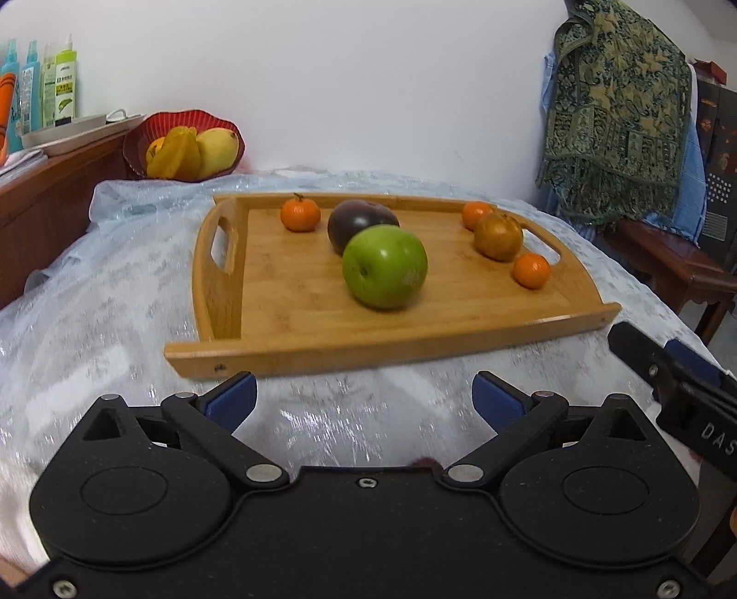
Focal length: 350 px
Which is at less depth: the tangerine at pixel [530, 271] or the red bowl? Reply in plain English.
Weighing the tangerine at pixel [530, 271] against the red bowl for camera distance, the nearer is the tangerine.
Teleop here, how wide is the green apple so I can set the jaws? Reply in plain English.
Edge to edge, the green apple spans 59 mm.
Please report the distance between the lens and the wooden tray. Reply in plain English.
Seen from the camera, the wooden tray lies at a depth of 238 mm.
